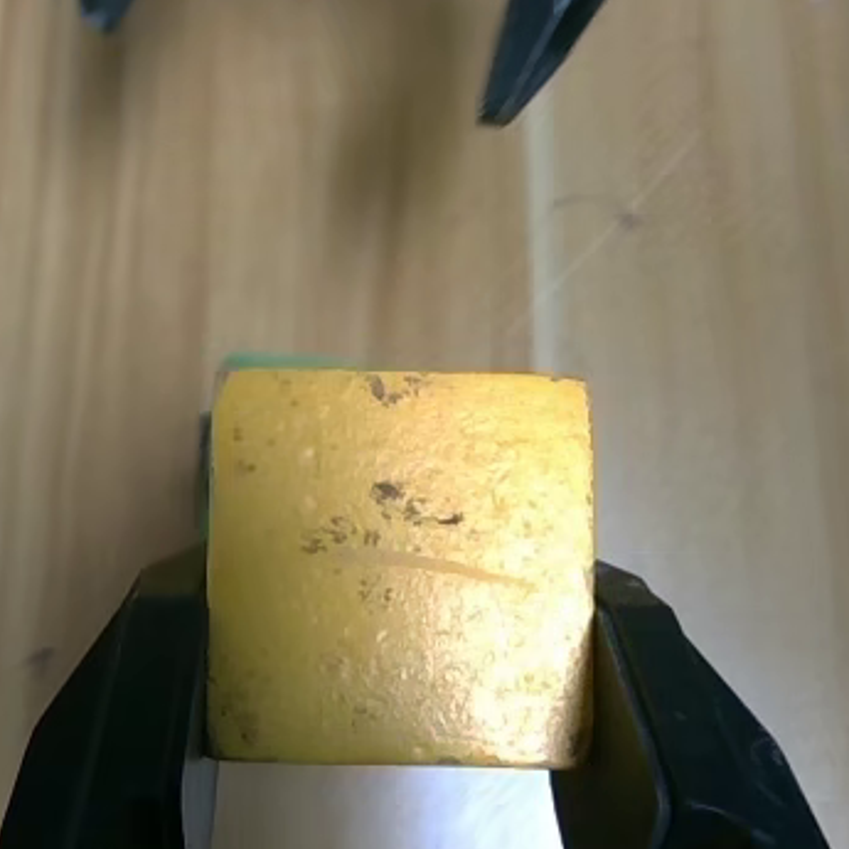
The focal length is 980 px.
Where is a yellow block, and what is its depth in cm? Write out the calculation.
Pixel: (402, 535)
Endpoints: (396, 761), (404, 375)
Size in the image = sqrt((404 - 396)^2 + (761 - 375)^2) = 386 px
Physical size ≈ 3.9 cm
Distance = focal length * physical size / size in the image = 980 * 3.9 / 386 = 9.9 cm
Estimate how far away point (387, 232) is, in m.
0.25
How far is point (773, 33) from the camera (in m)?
0.26
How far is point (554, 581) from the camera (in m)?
0.10
